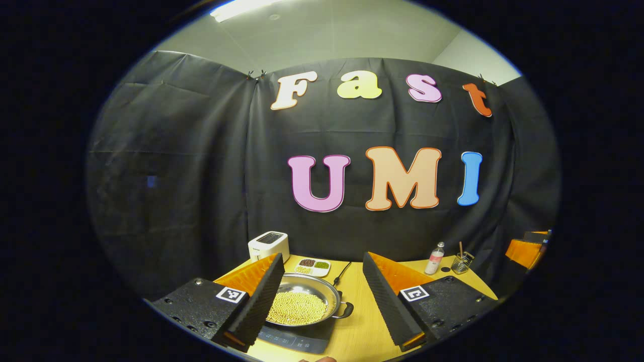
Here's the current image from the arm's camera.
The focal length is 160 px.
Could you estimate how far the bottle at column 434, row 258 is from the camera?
47.7 centimeters.
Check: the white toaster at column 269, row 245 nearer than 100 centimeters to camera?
Yes.
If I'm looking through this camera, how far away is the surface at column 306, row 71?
74.1 centimeters.
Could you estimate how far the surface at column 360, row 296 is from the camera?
44.3 centimeters.
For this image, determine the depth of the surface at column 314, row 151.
73.0 centimeters.
